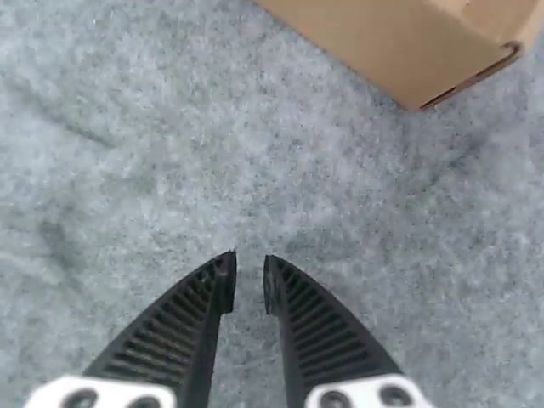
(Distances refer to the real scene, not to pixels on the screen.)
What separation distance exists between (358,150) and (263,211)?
4.6 centimetres

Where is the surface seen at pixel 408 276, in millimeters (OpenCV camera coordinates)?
(50, 28, 149)

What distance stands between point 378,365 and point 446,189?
93mm

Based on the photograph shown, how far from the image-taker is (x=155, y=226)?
0.444ft

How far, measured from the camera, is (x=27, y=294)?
125 mm

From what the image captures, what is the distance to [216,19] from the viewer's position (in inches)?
5.92

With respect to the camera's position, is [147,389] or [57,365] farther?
[57,365]

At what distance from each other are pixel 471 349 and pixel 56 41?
19.5cm

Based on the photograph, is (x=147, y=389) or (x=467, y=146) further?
(x=467, y=146)

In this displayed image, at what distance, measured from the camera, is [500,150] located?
160 mm

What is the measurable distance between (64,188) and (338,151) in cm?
10.1

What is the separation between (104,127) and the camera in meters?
0.139

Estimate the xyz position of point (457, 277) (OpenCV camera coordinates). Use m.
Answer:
(0.070, 0.029, 0.151)

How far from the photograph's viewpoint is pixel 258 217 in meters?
0.143

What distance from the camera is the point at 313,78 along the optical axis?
0.504 ft

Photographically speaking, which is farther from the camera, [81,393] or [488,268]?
[488,268]

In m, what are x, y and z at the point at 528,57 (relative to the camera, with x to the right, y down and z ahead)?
(0.107, -0.064, 0.165)

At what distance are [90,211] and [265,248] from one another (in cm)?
6.2

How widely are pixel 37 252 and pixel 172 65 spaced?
0.082 meters

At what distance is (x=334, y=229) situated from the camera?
14.5 cm

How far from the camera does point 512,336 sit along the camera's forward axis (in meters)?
0.152
